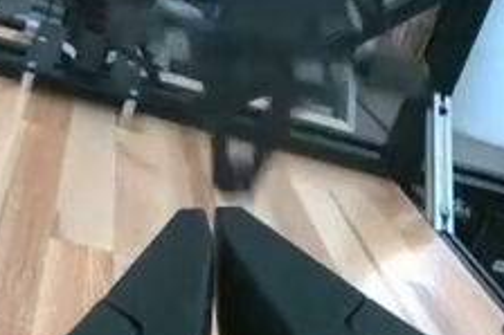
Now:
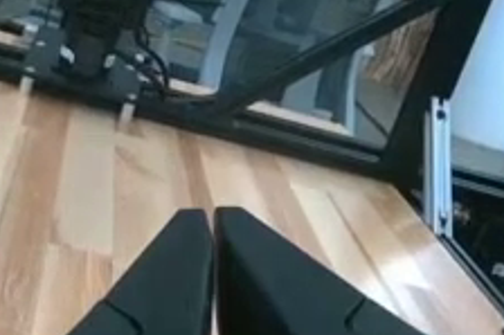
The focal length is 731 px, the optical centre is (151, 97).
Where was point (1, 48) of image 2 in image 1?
[3, 43]
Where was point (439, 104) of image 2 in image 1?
[441, 100]
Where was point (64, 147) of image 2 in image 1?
[65, 142]
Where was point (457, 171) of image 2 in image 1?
[459, 168]
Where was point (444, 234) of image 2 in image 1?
[445, 231]
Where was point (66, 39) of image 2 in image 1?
[68, 35]
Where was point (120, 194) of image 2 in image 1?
[121, 190]
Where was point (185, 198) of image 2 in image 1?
[187, 194]
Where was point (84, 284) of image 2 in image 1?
[85, 279]
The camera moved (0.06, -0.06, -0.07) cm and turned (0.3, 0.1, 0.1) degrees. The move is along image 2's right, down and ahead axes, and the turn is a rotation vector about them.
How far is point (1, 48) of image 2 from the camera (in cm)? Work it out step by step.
In image 1: (3, 43)
Lens distortion: small
Corrected for the turn = (3, 43) rotated by (-0.3, -0.1, -0.1) degrees = (2, 47)
Parallax in x = 2 - 1 = 1 px, too small to triangulate
Estimated depth ≈ 79.3 cm
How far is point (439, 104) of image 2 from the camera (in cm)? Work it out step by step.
In image 1: (441, 100)
Lens distortion: small
Corrected for the turn = (441, 100) rotated by (-0.3, -0.1, -0.1) degrees = (440, 103)
Parallax in x = 440 - 439 = 1 px, too small to triangulate
Estimated depth ≈ 78.0 cm
